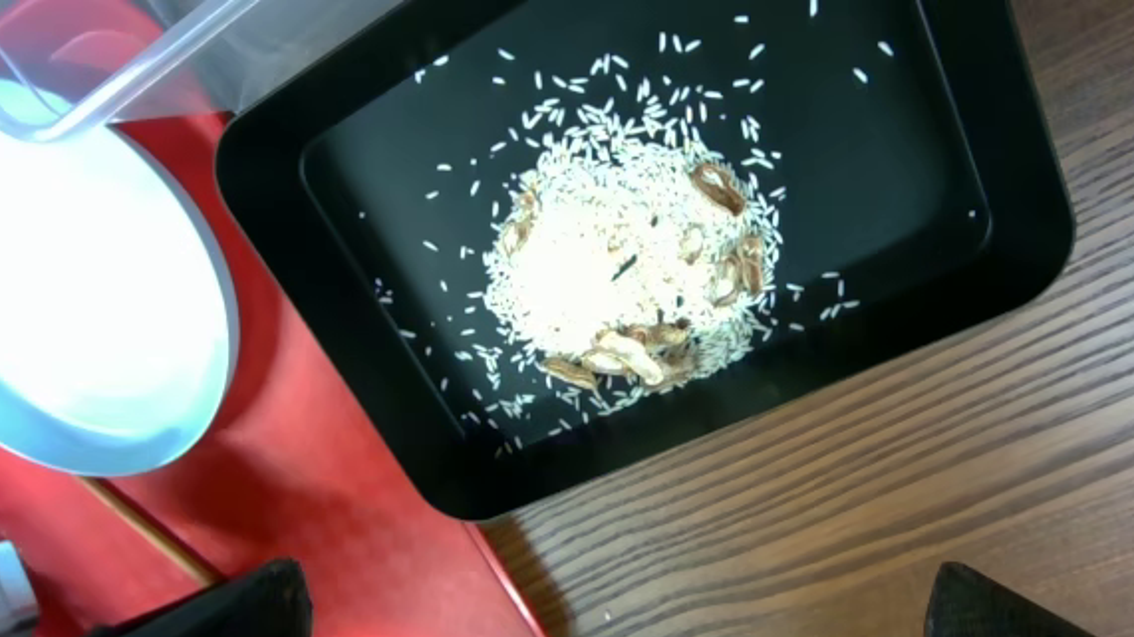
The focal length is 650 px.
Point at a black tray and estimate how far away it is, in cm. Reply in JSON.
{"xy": [926, 207], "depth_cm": 25.1}
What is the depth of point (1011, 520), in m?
0.30
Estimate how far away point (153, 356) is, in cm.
31.3
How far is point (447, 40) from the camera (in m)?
0.25
